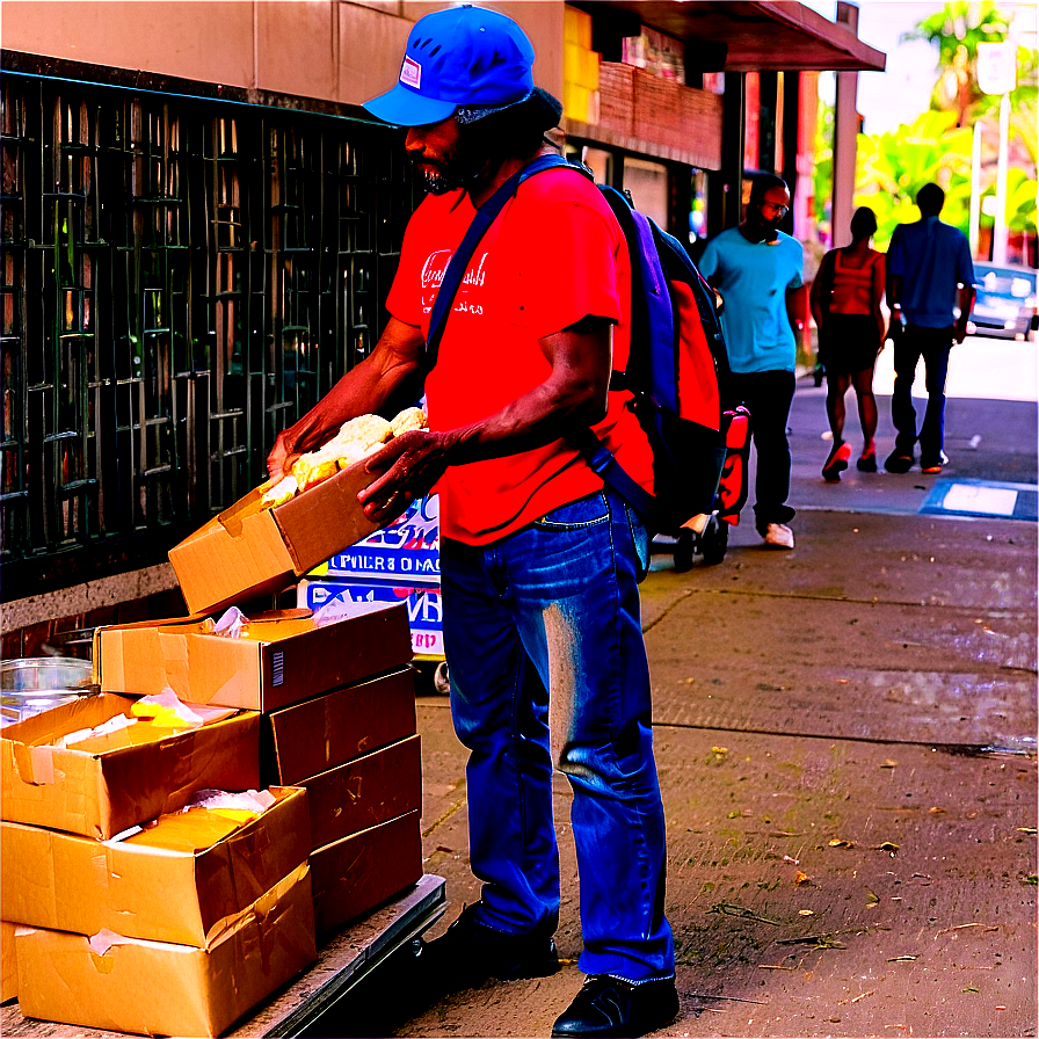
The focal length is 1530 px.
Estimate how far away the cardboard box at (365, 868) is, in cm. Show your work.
Edge pixels: (420, 811), (318, 941)
Real size ≈ 36.7 cm
Size in pixels = √((420 − 318)² + (941 − 811)²) = 165 px
Depth = focal length × real size / size in pixels = 1530 × 36.7 / 165 = 340.3 cm
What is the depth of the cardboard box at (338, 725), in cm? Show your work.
Edge pixels: (260, 755), (415, 703)
Real size ≈ 35.2 cm
Size in pixels = √((415 − 260)² + (755 − 703)²) = 163 px
Depth = focal length × real size / size in pixels = 1530 × 35.2 / 163 = 330.4 cm
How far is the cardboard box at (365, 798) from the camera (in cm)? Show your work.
Edge pixels: (294, 785), (420, 738)
Real size ≈ 30.0 cm
Size in pixels = √((420 − 294)² + (785 − 738)²) = 134 px
Depth = focal length × real size / size in pixels = 1530 × 30.0 / 134 = 342.5 cm
